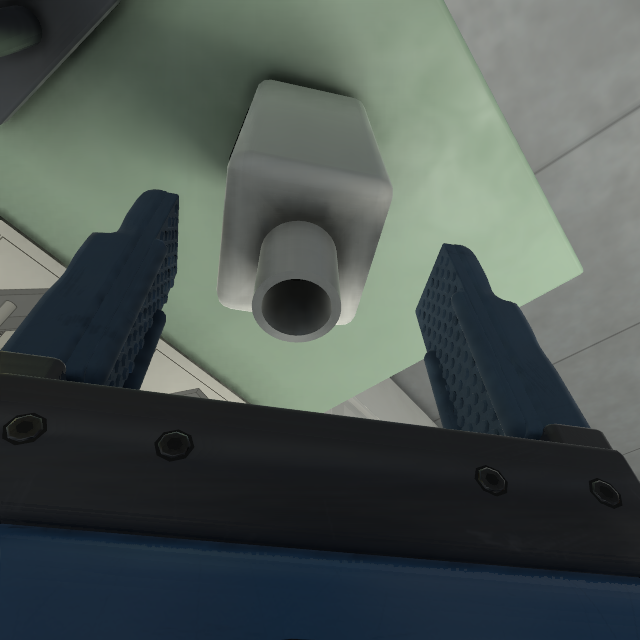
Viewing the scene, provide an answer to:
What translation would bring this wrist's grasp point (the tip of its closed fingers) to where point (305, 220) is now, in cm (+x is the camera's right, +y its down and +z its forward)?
(0.0, -1.0, -1.0)

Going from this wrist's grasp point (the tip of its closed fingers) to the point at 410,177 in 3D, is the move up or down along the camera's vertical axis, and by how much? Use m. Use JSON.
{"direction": "up", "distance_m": 0.053}

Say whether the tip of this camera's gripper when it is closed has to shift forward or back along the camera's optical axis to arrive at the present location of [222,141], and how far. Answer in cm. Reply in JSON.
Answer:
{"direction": "forward", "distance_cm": 7.8}

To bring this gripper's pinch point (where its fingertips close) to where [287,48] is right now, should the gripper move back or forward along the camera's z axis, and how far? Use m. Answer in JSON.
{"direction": "forward", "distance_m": 0.054}

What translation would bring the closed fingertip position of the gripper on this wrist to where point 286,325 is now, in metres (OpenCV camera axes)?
(-0.006, 0.022, -0.016)

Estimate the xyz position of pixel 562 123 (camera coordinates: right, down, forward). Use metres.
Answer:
(0.512, -0.415, 1.000)

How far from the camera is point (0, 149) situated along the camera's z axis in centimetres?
23.1

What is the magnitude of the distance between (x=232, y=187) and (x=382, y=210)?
0.146ft

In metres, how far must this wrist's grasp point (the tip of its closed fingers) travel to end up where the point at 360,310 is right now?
0.146

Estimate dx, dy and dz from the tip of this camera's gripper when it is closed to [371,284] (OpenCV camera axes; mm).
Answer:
(35, -1, 130)

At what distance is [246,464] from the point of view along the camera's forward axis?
2.36 inches

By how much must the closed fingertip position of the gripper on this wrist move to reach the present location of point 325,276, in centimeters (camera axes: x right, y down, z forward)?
(0.5, 0.9, -2.9)

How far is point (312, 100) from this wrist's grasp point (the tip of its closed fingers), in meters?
0.082

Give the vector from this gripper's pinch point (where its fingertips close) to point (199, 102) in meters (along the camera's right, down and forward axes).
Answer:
(-0.052, -0.080, 0.067)

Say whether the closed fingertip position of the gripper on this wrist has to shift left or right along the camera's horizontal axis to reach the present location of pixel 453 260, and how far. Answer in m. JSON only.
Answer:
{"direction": "right", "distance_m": 0.043}

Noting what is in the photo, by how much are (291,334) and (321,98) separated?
0.389ft

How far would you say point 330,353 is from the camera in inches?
12.44

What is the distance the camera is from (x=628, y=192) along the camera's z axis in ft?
3.601

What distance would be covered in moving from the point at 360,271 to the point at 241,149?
0.170 ft

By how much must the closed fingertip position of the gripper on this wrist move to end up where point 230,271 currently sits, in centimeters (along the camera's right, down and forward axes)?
(-2.5, 0.4, 0.1)
